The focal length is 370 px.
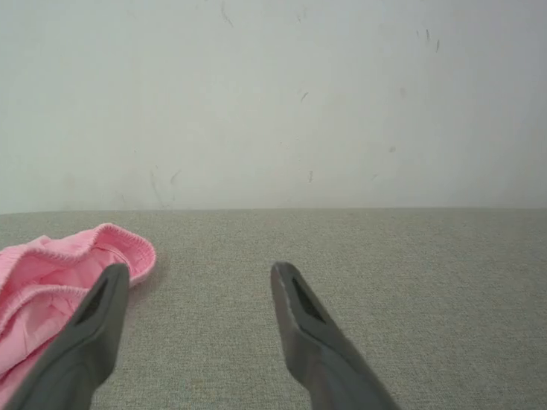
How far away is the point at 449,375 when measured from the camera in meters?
0.266

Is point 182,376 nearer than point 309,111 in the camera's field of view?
Yes

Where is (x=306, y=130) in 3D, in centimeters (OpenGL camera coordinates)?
(4.8, 11.5, -58.9)

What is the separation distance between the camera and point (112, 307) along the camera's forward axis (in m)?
0.079

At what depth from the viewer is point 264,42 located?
51.6 centimetres

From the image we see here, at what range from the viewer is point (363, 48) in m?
0.541

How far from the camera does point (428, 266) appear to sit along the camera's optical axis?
381 millimetres

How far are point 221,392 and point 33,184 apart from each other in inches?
20.61

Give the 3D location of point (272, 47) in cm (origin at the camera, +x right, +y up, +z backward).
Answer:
(-0.3, 21.7, -52.1)

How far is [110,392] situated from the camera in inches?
8.81

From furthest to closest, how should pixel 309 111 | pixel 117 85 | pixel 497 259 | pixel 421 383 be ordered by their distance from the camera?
pixel 309 111
pixel 117 85
pixel 497 259
pixel 421 383

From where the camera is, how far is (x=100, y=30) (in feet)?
1.556

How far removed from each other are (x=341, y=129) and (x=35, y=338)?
1.649ft

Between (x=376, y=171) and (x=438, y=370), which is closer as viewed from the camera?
(x=438, y=370)

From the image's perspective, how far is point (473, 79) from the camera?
1.924 ft

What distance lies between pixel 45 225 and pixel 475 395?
0.464 metres

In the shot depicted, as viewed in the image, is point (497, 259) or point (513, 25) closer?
point (497, 259)

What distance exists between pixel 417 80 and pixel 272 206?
0.288 meters

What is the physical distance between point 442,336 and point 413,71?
0.404m

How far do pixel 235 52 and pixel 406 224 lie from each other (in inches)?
12.58

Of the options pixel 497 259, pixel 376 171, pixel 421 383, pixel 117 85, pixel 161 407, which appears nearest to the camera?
pixel 161 407

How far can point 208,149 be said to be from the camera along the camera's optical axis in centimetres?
58.1

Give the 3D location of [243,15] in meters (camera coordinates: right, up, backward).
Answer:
(-0.041, 0.252, -0.495)
